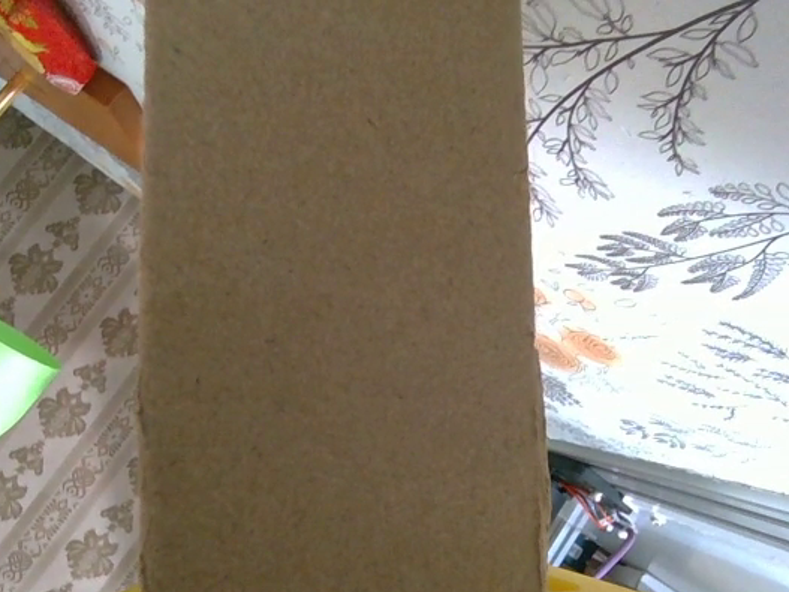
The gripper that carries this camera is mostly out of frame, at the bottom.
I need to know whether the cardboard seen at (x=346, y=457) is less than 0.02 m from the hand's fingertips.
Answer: no
